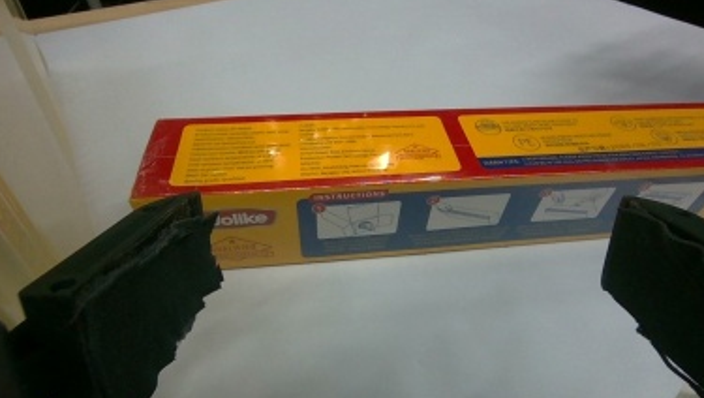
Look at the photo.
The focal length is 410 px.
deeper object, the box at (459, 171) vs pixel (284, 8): Pixel (284, 8)
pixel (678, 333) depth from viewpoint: 0.064 metres
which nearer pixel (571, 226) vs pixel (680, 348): Pixel (680, 348)
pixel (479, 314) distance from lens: 0.188 metres
